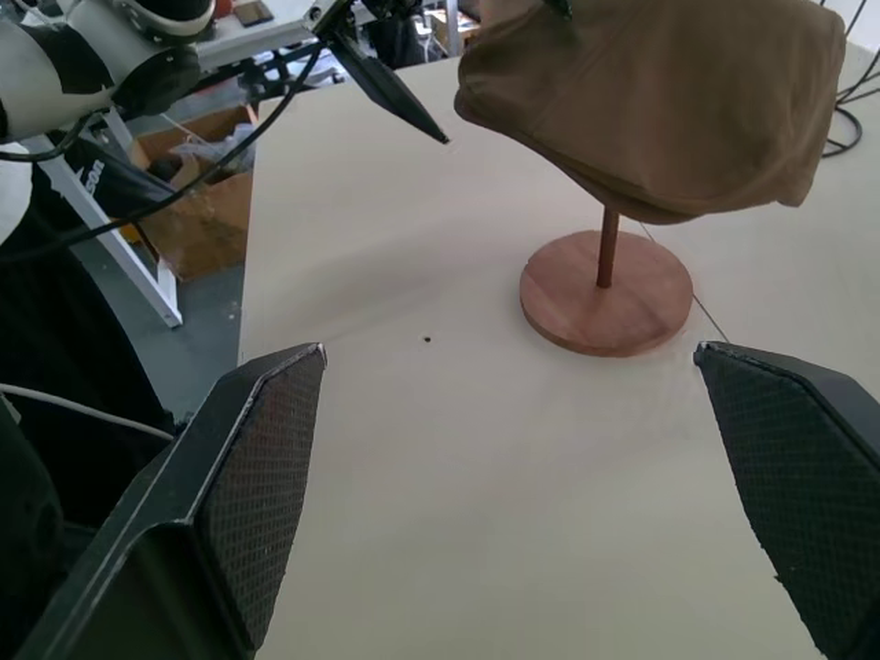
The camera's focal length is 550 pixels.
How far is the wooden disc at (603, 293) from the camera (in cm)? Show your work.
Actual size ≈ 13.8 cm
Edges: (520, 290), (691, 298)
Size in the image = √((691 - 520)² + (298 - 290)²) = 171 px
Distance from the camera = focal length · actual size / size in the image = 550 · 13.8 / 171 = 44.4 cm
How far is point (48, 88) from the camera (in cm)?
32.4
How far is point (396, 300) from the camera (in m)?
0.495
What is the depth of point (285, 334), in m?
0.487
